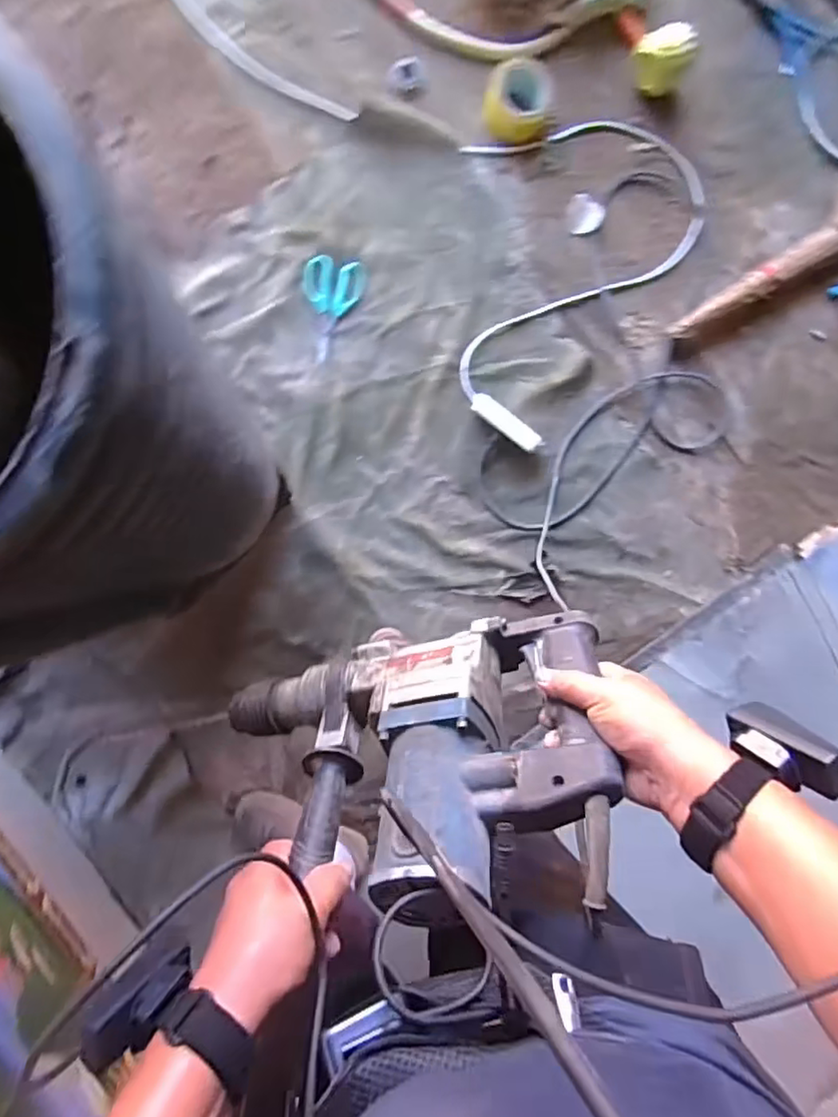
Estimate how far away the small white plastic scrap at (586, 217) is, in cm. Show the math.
Edges: (585, 192), (585, 236)
Physical size across the line of sight ≈ 8.4 cm
Apparent size = 236 − 192 = 44 px
Focal length ≈ 600 px
Distance = focal length × physical size / apparent size = 600 × 8.4 / 44 = 114.5 cm
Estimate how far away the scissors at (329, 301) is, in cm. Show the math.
Edges: (305, 263), (326, 358)
Physical size across the line of sight ≈ 17.8 cm
Apparent size = √((326 − 305)² + (358 − 263)²) = 97 px
Distance = focal length × physical size / apparent size = 600 × 17.8 / 97 = 110.1 cm
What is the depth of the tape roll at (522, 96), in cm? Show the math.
Edges: (517, 58), (517, 145)
Physical size across the line of sight ≈ 15.7 cm
Apparent size = 145 − 58 = 87 px
Distance = focal length × physical size / apparent size = 600 × 15.7 / 87 = 108.3 cm
